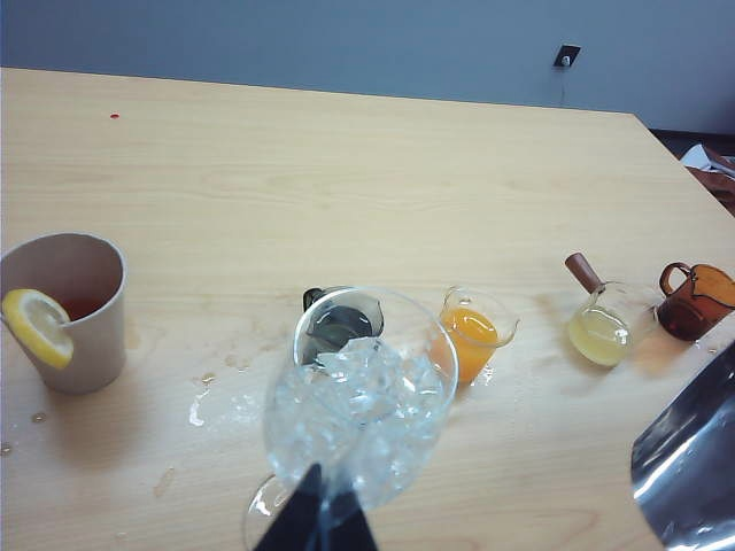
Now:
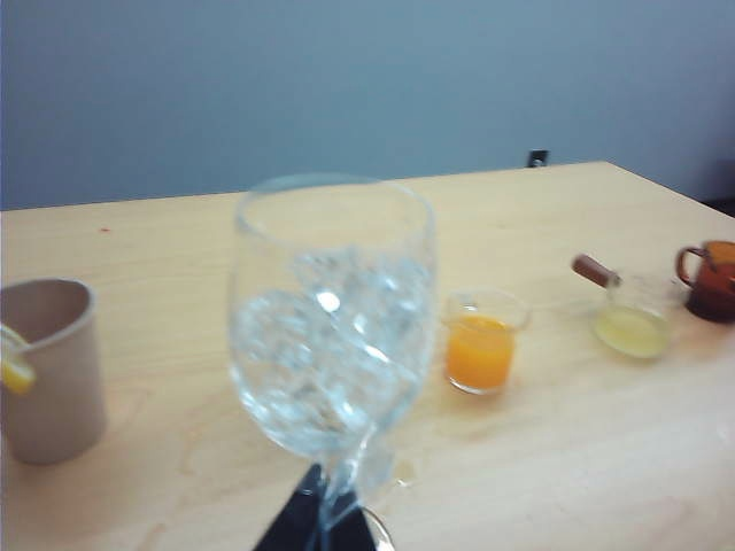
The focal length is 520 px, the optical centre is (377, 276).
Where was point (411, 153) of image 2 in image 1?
[438, 22]
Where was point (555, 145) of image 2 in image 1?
[588, 41]
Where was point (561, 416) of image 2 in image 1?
[517, 413]
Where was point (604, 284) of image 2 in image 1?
[589, 288]
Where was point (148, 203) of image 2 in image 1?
[161, 86]
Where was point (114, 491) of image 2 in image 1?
[133, 430]
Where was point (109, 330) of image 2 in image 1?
[124, 250]
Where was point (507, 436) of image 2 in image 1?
[468, 427]
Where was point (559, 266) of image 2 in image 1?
[555, 247]
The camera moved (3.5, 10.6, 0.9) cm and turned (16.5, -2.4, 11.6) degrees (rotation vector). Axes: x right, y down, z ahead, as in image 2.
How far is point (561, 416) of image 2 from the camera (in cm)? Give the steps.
In image 1: (517, 413)
Lens distortion: small
Corrected for the turn = (517, 413) rotated by (-16.5, 2.4, -11.6) degrees = (604, 554)
Disparity in y = 554 - 416 = 138 px
Pixels from centre = 554 - 276 = 278 px
Depth = (focal length * move down - pixels from centre * move ahead) / disparity = (520 * 10.6 - 278 * 0.9) / 138 = (5512 - 250.2) / 138 = 5261.8 / 138 = 38.1 cm
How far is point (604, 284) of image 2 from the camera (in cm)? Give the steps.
In image 1: (589, 288)
Lens distortion: small
Corrected for the turn = (589, 288) rotated by (-16.5, 2.4, -11.6) degrees = (637, 395)
Disparity in y = 395 - 284 = 111 px
Pixels from centre = 395 - 276 = 119 px
Depth = (focal length * move down - pixels from centre * move ahead) / disparity = (520 * 10.6 - 119 * 0.9) / 111 = (5512 - 107.1) / 111 = 5404.9 / 111 = 48.7 cm
